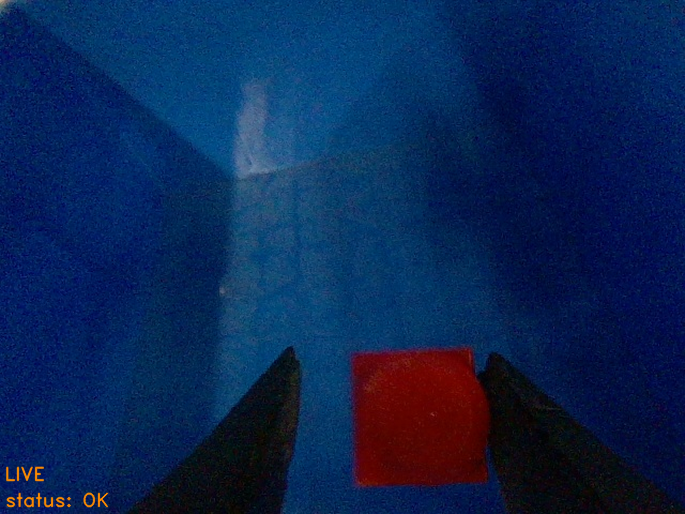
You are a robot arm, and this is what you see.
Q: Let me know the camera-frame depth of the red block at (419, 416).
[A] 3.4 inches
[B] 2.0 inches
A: A
